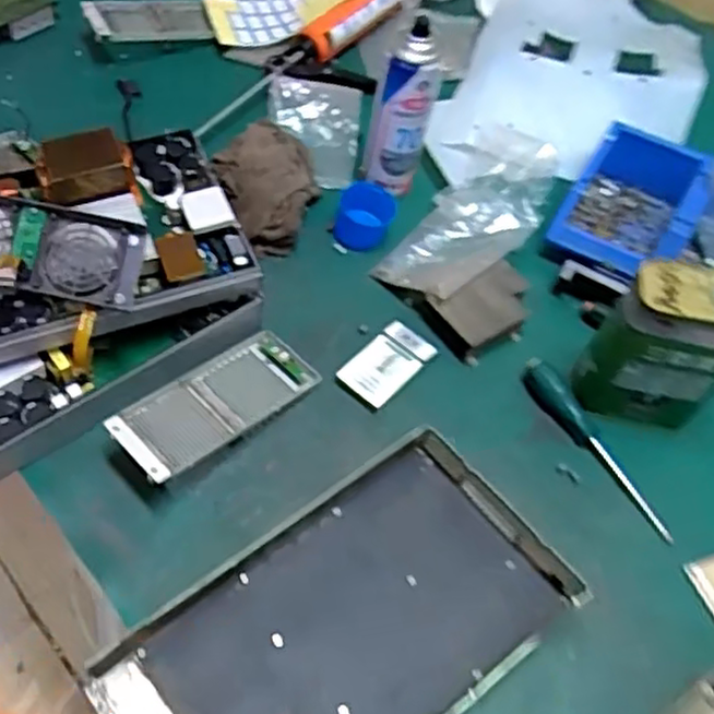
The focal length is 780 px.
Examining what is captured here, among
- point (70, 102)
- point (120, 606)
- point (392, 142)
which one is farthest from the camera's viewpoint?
point (70, 102)

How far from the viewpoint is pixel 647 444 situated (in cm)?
86.3

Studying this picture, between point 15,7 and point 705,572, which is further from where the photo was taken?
point 15,7

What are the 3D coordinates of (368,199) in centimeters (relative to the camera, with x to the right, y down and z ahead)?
(1.0, -18.8, 95.4)

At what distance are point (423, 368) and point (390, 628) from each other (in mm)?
277

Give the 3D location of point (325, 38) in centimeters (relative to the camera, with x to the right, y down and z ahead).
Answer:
(-4.9, -44.9, 112.5)

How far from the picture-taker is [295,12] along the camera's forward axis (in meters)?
1.20

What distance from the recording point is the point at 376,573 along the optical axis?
2.382 ft

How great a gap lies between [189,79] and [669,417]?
2.568 feet

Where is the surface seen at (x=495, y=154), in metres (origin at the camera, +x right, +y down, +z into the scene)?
(0.172, -0.260, 1.058)

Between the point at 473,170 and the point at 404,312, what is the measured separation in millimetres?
254

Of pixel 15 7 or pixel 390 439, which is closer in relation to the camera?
pixel 390 439

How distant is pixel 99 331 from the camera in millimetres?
757

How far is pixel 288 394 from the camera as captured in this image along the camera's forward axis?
80.5 centimetres

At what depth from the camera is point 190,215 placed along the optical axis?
32.56 inches

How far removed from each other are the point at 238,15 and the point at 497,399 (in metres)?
0.73

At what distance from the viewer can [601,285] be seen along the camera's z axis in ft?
2.98

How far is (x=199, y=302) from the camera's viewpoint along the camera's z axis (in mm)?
803

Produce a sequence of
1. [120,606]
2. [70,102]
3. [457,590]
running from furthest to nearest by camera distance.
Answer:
[70,102] → [457,590] → [120,606]

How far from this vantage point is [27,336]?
726 millimetres

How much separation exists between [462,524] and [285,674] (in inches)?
8.62

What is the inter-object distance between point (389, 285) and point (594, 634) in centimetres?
41.4
